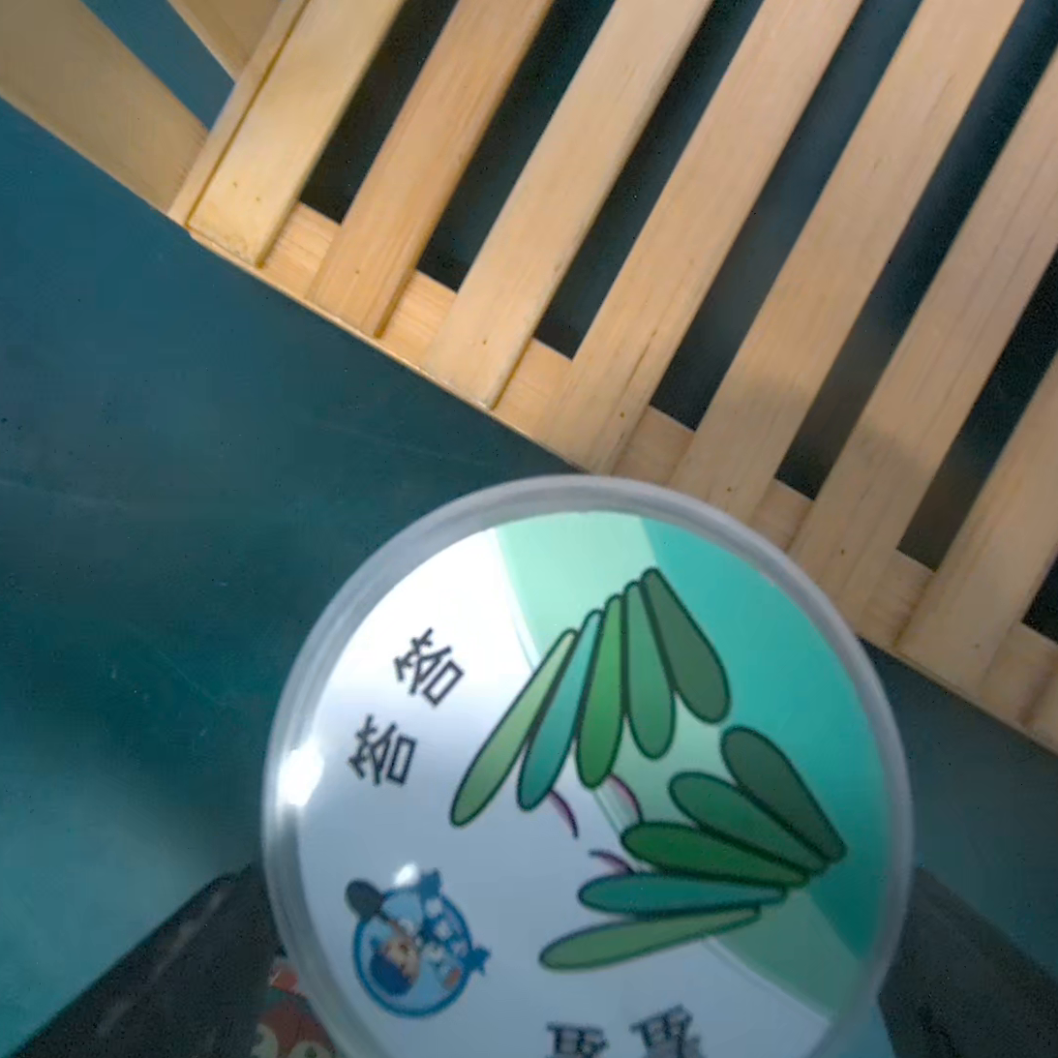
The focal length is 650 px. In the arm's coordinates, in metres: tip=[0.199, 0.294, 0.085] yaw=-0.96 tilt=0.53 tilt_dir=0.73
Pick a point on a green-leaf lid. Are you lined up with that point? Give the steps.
Green-leaf lid: pixel (588, 766)
Spot straight below the gripper: (566, 916)
Error right in the image ≈ 0.004 m
Error up in the image ≈ 0.024 m
Image right, in the arm's axes = (cos(yaw), sin(yaw)) = (cos(-0.96), sin(-0.96)) = (0.574, -0.819)
Image up, in the arm's axes = (-sin(yaw), cos(yaw)) = (0.819, 0.574)
Move = error right · image right + error up · image up = 0.004 · (0.574, -0.819) + 0.024 · (0.819, 0.574) = (0.022, 0.011) m
Target = tip + move = (0.199, 0.294) + (0.022, 0.011) = (0.221, 0.305) m
Length of the move = √(0.022² + 0.011²) = 0.025 m
Lined up (within 0.02 m)? 0.025 ≥ 0.02, so no
